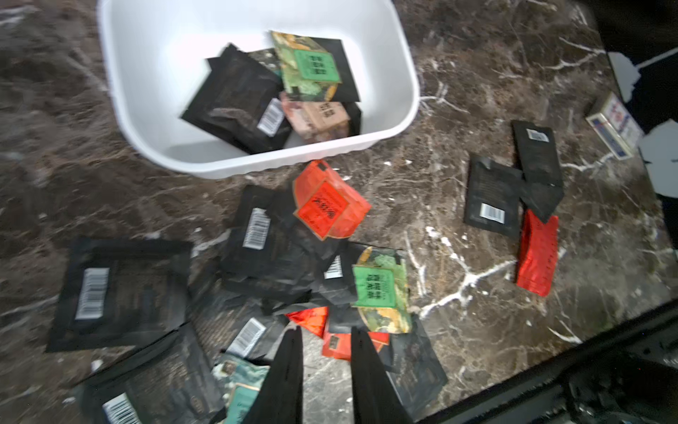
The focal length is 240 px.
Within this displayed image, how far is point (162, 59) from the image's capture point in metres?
0.222

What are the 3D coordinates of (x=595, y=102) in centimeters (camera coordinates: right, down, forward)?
(44.6, -16.4, 40.2)

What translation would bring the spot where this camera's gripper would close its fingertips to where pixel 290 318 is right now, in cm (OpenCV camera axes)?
(-3.9, 4.6, 12.1)

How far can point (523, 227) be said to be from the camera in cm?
32.2

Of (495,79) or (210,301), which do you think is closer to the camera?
(210,301)

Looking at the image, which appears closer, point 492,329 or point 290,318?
point 290,318

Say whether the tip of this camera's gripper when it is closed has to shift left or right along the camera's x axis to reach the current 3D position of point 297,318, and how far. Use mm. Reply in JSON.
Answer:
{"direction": "left", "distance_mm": 33}

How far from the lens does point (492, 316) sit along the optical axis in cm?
28.6

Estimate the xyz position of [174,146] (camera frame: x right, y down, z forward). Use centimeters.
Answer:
(-14.3, -5.1, 21.5)

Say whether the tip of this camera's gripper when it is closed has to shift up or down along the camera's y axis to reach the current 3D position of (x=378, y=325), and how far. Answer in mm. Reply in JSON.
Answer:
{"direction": "down", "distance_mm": 57}

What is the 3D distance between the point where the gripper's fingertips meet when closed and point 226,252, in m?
0.142

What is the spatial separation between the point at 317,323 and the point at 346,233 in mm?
84

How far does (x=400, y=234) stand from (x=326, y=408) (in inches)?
6.94

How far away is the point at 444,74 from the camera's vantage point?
1.077 ft

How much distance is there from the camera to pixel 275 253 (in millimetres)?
212

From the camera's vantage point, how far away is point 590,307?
1.083ft

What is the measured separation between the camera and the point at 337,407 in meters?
0.226

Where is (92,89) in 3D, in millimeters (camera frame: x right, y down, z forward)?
(-217, -98, 214)

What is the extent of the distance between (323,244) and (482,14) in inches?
16.48

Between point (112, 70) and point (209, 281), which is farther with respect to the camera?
point (209, 281)

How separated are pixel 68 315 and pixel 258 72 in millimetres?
245

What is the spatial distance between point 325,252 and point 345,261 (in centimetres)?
2.2

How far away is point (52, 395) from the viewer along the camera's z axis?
17.4 centimetres

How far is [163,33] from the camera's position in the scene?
0.219 meters

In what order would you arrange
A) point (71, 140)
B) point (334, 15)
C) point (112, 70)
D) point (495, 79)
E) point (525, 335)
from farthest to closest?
point (495, 79)
point (525, 335)
point (334, 15)
point (71, 140)
point (112, 70)

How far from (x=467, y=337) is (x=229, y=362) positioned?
0.834 ft

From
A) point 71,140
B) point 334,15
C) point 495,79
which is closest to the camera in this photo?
point 71,140
